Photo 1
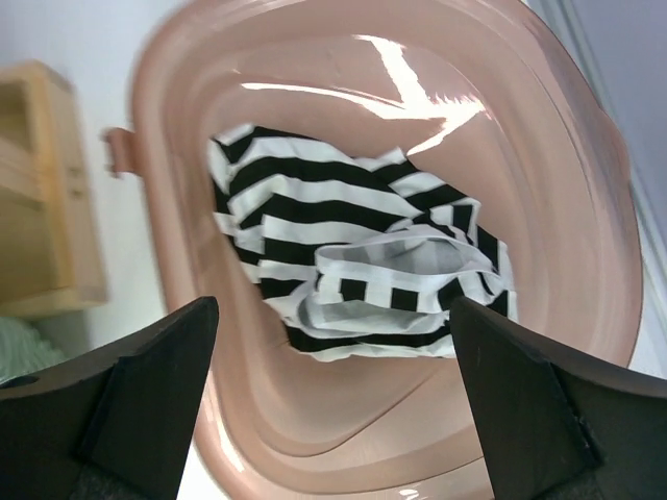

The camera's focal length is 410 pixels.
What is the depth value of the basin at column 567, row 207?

12.8 inches.

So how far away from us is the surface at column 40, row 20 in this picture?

17.6 inches.

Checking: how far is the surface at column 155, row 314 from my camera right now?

15.7 inches.

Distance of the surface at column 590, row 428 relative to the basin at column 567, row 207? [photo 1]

11.9 inches.

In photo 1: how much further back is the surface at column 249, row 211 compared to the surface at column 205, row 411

2.8 inches.

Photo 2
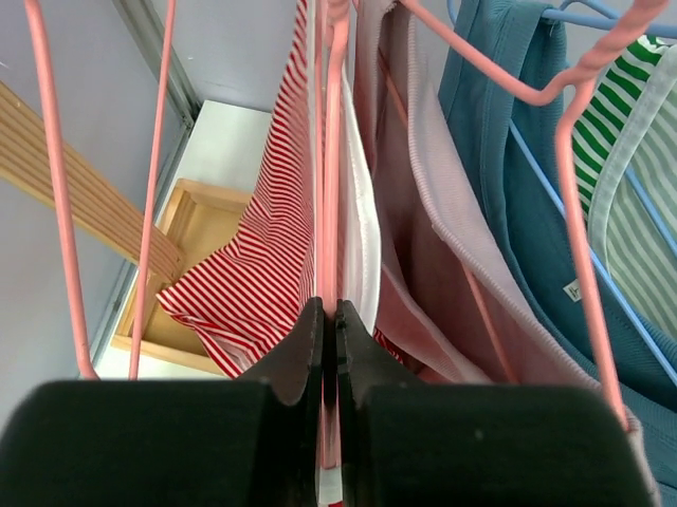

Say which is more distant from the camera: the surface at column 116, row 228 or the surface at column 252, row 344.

The surface at column 252, row 344.

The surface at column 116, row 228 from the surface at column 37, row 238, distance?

4.7 inches.

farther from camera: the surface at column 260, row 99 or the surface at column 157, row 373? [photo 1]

The surface at column 260, row 99.

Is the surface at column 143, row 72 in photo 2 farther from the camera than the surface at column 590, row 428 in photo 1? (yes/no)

Yes.

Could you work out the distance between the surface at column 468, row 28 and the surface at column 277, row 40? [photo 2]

13.8 inches.

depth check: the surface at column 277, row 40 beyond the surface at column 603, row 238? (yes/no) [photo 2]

Yes.

